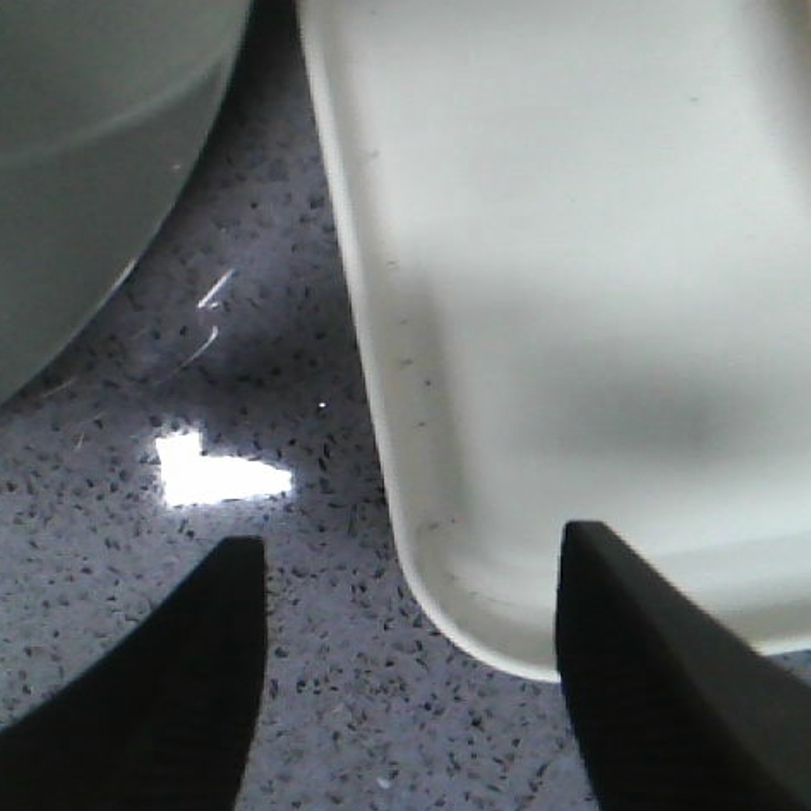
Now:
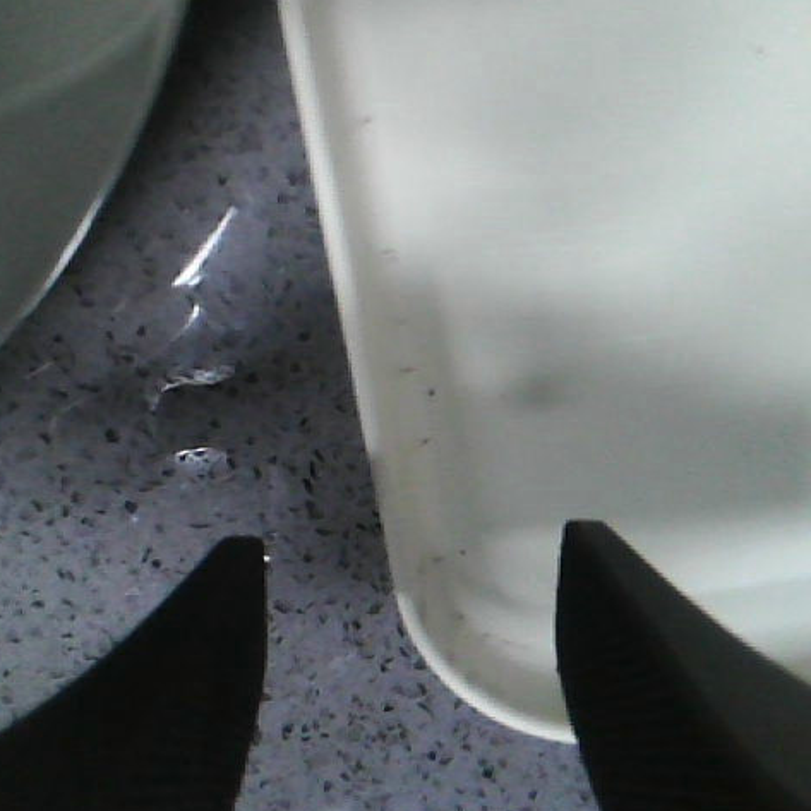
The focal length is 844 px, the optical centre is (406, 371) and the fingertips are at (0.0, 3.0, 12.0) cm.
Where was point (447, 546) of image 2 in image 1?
[441, 515]
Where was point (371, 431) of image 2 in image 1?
[377, 415]
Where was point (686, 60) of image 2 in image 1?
[638, 106]
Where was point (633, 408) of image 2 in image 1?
[597, 395]
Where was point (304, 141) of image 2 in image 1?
[323, 171]
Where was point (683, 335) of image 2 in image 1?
[638, 333]
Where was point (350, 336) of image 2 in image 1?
[360, 334]
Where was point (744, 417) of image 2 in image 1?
[689, 402]
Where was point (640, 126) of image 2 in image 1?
[601, 157]
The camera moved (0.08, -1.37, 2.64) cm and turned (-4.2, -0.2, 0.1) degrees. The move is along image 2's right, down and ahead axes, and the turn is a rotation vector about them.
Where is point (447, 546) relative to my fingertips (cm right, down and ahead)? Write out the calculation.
Match in image 1: (441, 515)
Lens distortion: small
Without the rotation = (441, 515) rotated by (4.2, 0.2, -0.1) degrees = (444, 452)
Shift in y = 452 - 546 = -94 px
Pixels from centre = 452 - 371 = 81 px
Depth = (focal length × move down - pixels from centre × move ahead) / shift = (844 × (-1.37) - 81 × 2.64) / (-94) = (-1156.28 - 213.84) / (-94) = -1370.12 / (-94) = 14.6 cm
Right of the camera = (x - centre x) × depth / focal length = (447 - 406) × 14.6 / 844 = 0.7 cm
Down from the camera = (y - centre y) × depth / focal length = (546 - 371) × 14.6 / 844 = 3.0 cm
Offset = (right, down, depth) - fingertips = (0.7, 3.0, 14.6) - (0.0, 3.0, 12.0) = (0.7, 0.0, 2.6) cm
Would closing now pinch that exact spot? no
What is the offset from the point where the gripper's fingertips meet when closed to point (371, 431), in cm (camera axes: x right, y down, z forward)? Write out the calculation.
Match in image 1: (377, 415)
Lens distortion: small
Without the rotation = (377, 415) rotated by (4.2, 0.2, -0.1) degrees = (380, 353)
Shift in y = 353 - 431 = -78 px
Pixels from centre = 353 - 371 = -18 px
Depth = (focal length × move down - pixels from centre × move ahead) / shift = (844 × (-1.37) - (-18) × 2.64) / (-78) = (-1156.28 - (-47.52)) / (-78) = -1108.76 / (-78) = 14.2 cm
Right of the camera = (x - centre x) × depth / focal length = (371 - 406) × 14.2 / 844 = -0.6 cm
Down from the camera = (y - centre y) × depth / focal length = (431 - 371) × 14.2 / 844 = 1.0 cm
Offset = (right, down, depth) - fingertips = (-0.6, 1.0, 14.2) - (0.0, 3.0, 12.0) = (-0.6, -2.0, 2.2) cm
Would closing now pinch that exact spot? no
